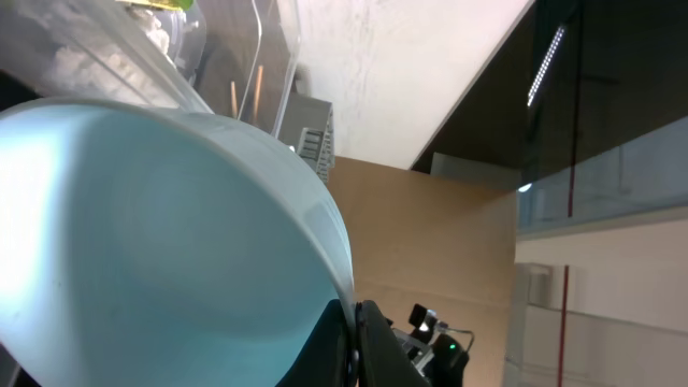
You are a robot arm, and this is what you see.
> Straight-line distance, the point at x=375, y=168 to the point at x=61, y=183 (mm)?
Close to 1147 mm.
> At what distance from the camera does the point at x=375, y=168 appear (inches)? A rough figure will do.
The depth is 49 in.
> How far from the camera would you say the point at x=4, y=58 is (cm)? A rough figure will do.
Around 16 cm.
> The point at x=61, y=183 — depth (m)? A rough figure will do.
The depth is 0.12 m.
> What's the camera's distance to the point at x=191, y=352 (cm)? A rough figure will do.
About 14 cm.
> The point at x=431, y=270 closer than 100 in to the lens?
yes
